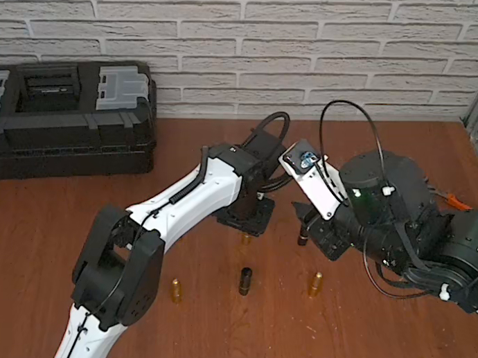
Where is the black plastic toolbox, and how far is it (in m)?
(59, 118), 0.982 m
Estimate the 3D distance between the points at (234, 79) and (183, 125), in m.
0.166
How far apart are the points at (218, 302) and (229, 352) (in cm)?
9.2
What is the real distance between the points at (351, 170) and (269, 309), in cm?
50.5
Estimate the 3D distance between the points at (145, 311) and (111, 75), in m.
0.582
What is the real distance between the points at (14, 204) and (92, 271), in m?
0.550
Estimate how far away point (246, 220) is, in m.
0.872
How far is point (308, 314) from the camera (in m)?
0.919
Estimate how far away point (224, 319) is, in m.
0.914
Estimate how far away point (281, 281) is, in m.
0.961
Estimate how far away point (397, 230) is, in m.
0.482
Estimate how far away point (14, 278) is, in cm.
96.5
